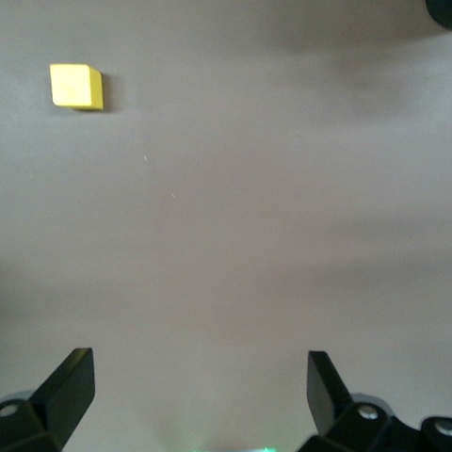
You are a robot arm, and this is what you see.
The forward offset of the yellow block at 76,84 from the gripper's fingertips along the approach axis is 32.7cm.
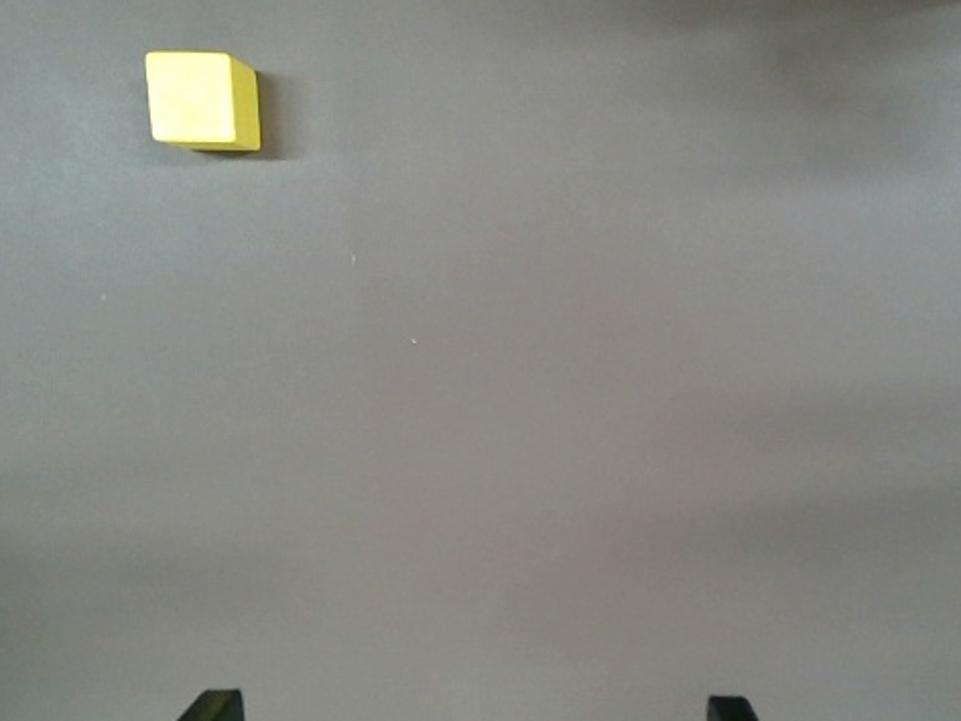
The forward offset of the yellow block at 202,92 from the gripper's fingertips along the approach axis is 32.1cm.
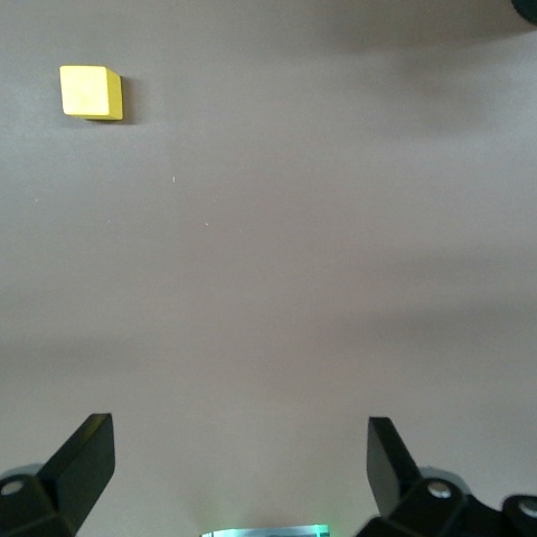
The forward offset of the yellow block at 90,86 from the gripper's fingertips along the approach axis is 32.2cm.
